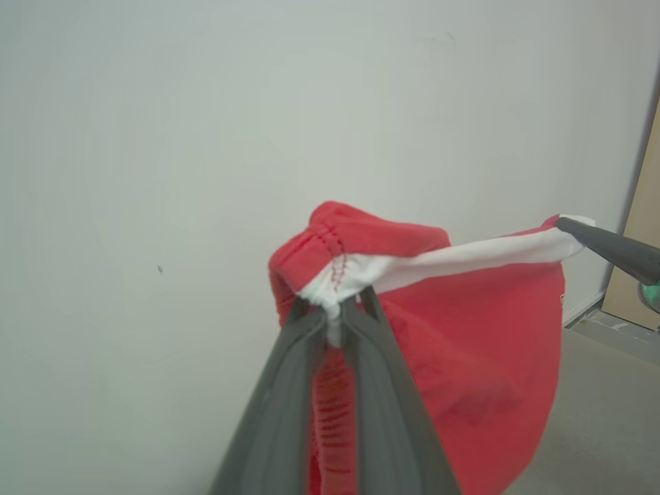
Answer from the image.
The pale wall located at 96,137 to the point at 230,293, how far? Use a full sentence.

The Euclidean distance from the pale wall located at 96,137 to the point at 230,293 measures 22 cm.

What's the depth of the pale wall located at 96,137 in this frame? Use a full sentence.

From the viewpoint of this photo, the pale wall located at 96,137 is 32 cm away.

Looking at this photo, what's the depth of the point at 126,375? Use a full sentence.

The point at 126,375 has a depth from the camera of 38 cm.

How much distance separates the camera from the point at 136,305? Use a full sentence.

Looking through the camera, the point at 136,305 is about 38 cm away.

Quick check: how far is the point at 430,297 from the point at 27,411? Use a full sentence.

A string stretched from the point at 430,297 to the point at 27,411 would measure 44 cm.

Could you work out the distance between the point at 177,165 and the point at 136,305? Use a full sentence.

Between the point at 177,165 and the point at 136,305, the distance is 17 cm.

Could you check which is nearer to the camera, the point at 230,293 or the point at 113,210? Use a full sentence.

Of the point at 230,293 and the point at 113,210, the lower depth value goes to the point at 113,210.

